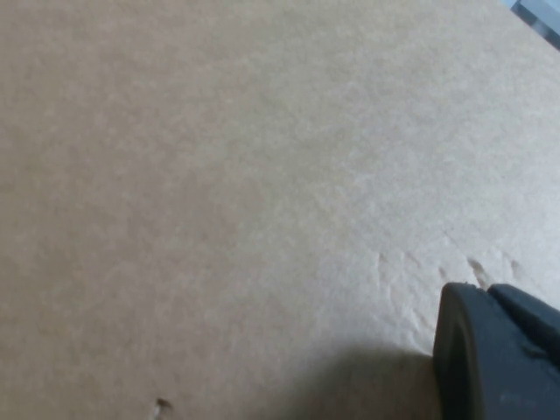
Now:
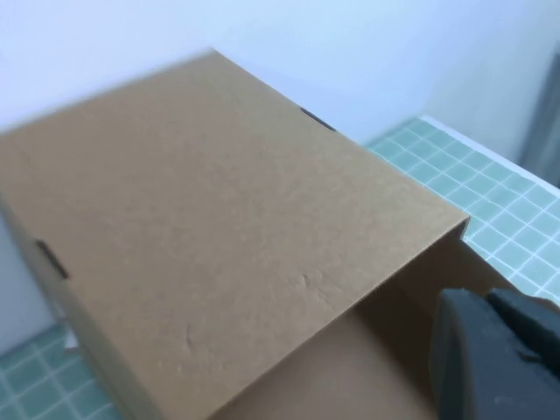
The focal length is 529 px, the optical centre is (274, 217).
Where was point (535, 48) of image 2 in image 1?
out of view
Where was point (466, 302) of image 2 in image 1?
on the gripper
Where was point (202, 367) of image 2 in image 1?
out of view
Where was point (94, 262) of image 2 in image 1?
out of view
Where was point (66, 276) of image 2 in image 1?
out of view
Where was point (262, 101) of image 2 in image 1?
out of view
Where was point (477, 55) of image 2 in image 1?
out of view
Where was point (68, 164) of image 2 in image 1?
out of view
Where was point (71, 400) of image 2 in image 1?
out of view
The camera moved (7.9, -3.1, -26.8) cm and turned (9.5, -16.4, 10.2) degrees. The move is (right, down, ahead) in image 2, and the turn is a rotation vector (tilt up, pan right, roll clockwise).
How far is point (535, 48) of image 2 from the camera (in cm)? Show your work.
Same point in image 1: out of view, so can't triangulate
Estimated depth ≈ 108.8 cm
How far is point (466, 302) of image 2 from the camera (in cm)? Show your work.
Same point in image 1: it moves with the camera, so can't triangulate
Estimated depth ≈ 10.5 cm
